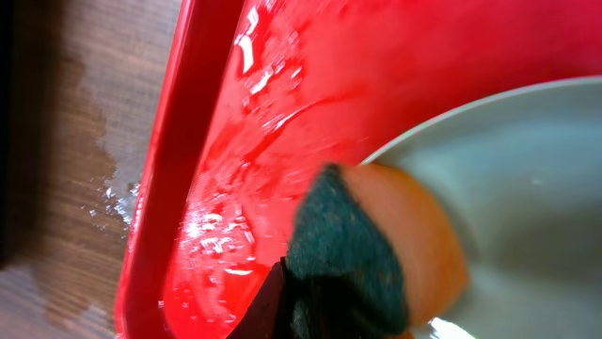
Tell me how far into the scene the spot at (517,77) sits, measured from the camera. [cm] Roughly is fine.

approx. 10 centimeters

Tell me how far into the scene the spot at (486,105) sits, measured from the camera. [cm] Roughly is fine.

approx. 10 centimeters

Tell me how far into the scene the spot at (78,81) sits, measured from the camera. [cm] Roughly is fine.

approx. 13 centimeters

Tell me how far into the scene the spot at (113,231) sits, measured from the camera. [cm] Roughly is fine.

approx. 15 centimeters

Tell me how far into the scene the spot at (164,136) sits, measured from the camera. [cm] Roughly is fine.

approx. 11 centimeters

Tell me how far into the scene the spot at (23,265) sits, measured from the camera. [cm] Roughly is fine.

approx. 16 centimeters

